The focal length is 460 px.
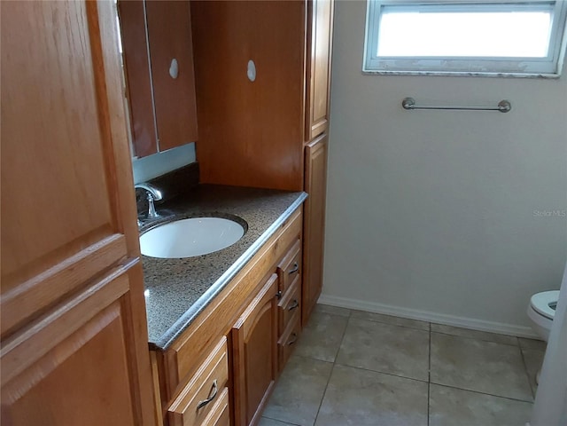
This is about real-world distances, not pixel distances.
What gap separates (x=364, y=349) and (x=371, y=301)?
0.39m

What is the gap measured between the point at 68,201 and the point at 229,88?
4.62 feet

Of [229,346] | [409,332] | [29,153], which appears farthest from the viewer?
[409,332]

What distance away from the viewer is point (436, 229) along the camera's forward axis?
2.43 metres

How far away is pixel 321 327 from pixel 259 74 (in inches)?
55.0

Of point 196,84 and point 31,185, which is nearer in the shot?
point 31,185

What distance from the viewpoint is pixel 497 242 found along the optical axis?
2357 mm

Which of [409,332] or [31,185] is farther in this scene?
[409,332]

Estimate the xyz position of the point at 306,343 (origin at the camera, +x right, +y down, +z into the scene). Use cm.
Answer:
(12, 68, 239)

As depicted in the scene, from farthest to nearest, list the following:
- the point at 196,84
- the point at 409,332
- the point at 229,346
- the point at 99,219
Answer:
the point at 409,332, the point at 196,84, the point at 229,346, the point at 99,219

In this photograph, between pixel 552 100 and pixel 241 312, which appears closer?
pixel 241 312

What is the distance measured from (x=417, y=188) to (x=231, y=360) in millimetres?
1425

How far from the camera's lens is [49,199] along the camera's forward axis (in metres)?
0.64

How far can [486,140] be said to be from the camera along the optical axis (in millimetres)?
2207

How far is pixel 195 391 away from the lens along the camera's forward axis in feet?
3.81

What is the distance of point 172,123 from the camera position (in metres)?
1.86

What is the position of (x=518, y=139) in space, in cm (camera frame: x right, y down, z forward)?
(112, -35, 217)

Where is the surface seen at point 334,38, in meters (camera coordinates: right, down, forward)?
(0.26, -0.87, 2.28)

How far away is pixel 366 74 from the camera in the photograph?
229 cm

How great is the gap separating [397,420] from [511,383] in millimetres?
623

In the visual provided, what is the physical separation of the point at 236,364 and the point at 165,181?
815 mm

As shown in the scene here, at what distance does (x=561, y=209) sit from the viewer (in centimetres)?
221

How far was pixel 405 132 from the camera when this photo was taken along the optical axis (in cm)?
231
